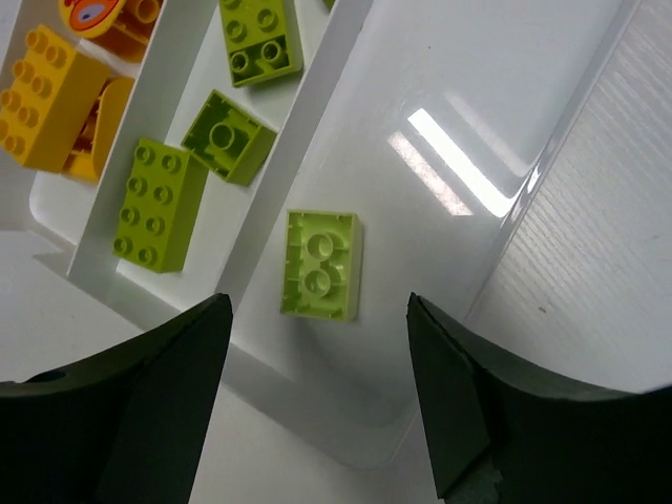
The sideways correction needed to align the end effector with the orange lego near (x=47, y=104) is 0.133 meters left.
The orange lego near (x=47, y=104) lies ahead of the gripper tips, along the gripper axis, by 0.098 meters.
